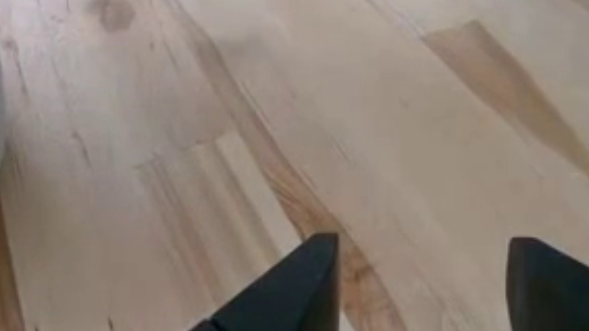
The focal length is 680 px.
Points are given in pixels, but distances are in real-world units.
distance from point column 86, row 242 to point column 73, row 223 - 0.01 metres
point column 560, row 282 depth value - 0.08 metres
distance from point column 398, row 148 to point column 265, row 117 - 0.06 metres
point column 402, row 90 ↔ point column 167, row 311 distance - 0.13 metres
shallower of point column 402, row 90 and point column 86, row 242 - point column 86, row 242
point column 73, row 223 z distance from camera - 0.24 metres
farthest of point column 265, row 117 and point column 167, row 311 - point column 265, row 117
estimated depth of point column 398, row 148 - 0.26 metres
